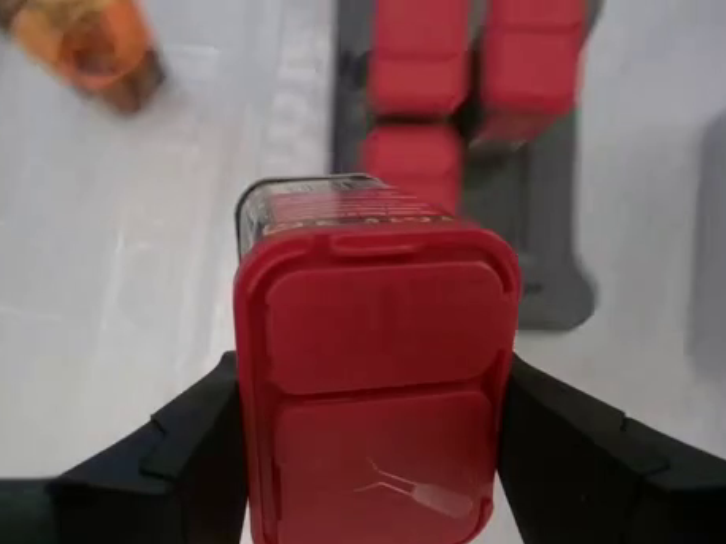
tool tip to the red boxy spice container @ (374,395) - 0.9 in
